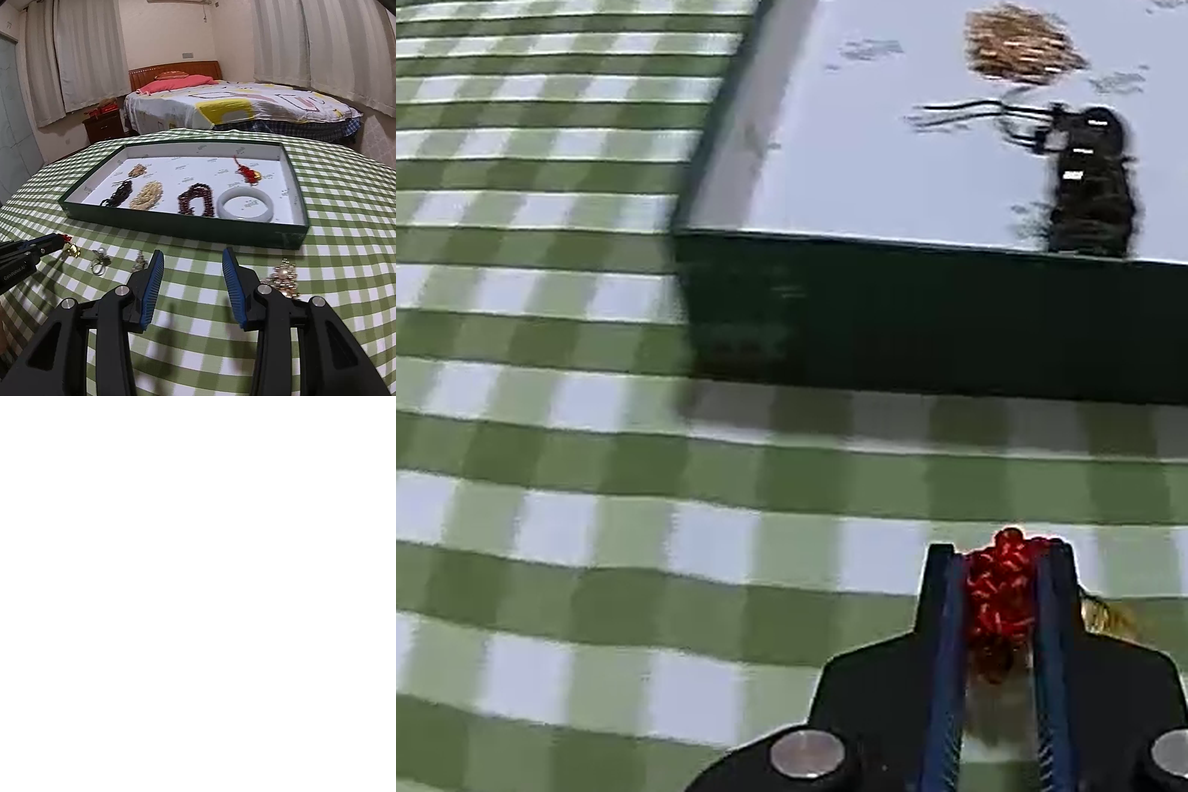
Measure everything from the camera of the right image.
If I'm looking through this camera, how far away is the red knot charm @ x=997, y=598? From where the picture was taken, the red knot charm @ x=997, y=598 is about 12.4 centimeters away.
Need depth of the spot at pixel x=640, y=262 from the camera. The z-distance from the camera to the spot at pixel x=640, y=262 is 20.3 centimeters.
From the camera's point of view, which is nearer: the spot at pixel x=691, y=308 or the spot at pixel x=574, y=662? Of the spot at pixel x=691, y=308 and the spot at pixel x=574, y=662, the camera is closer to the spot at pixel x=574, y=662.
